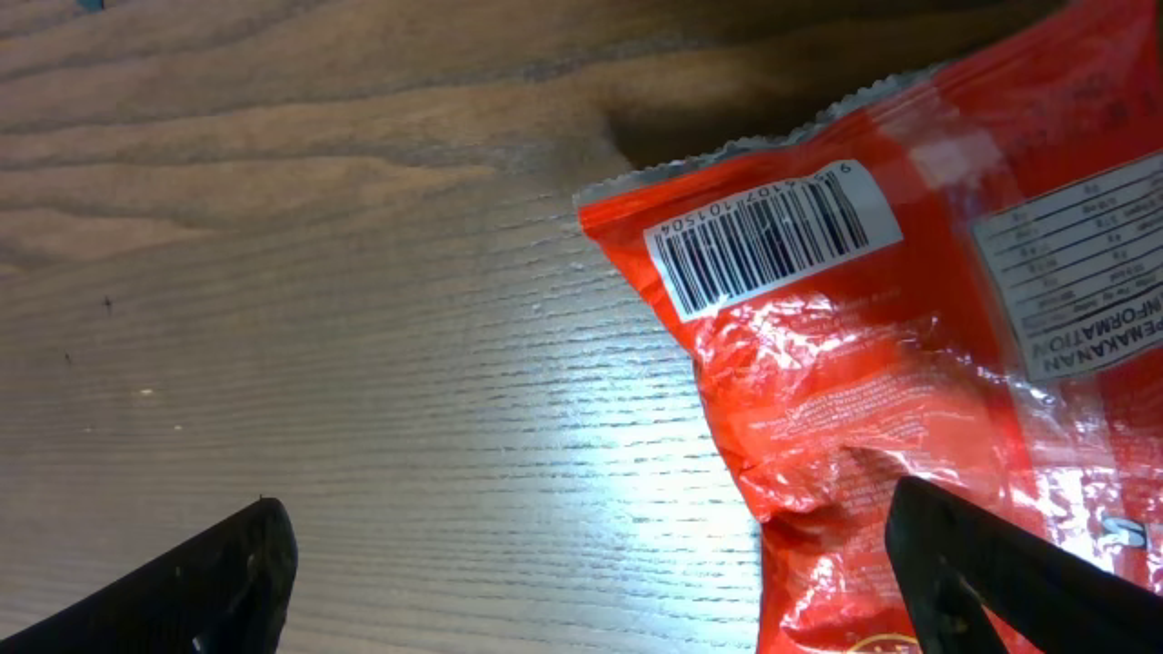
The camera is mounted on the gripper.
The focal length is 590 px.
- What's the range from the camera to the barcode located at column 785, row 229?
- Estimated at 11.3 centimetres.
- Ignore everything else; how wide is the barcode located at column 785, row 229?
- About 2.0 centimetres.
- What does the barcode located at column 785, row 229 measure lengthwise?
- Roughly 4.3 centimetres at its longest.
